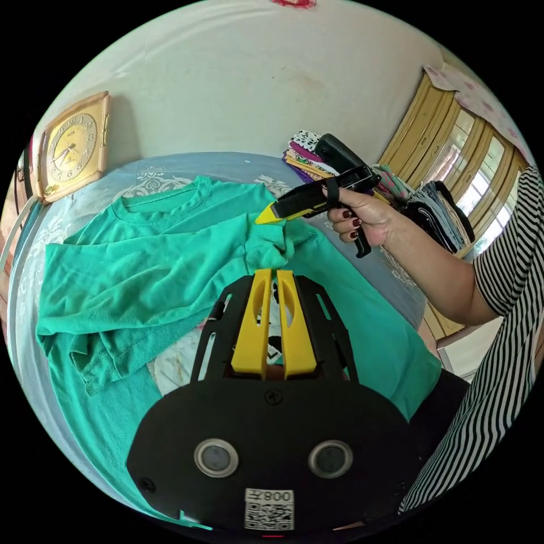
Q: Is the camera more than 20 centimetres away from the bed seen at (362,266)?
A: Yes.
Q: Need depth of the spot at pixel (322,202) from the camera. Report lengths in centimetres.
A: 17.6 centimetres.
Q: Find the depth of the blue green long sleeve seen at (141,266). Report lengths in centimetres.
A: 19.3 centimetres.
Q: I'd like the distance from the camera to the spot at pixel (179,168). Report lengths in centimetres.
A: 39.8 centimetres.
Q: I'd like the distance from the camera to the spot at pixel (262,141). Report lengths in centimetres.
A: 62.1 centimetres.
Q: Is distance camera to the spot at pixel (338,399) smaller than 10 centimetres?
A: Yes.
